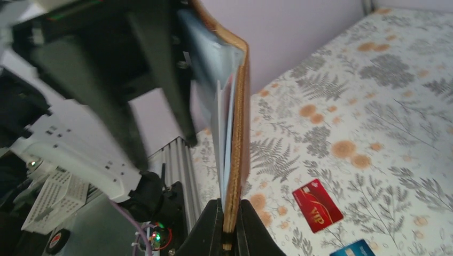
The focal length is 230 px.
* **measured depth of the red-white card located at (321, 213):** 37.4 cm.
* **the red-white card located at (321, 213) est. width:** 5.4 cm.
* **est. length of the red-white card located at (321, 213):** 8.0 cm.
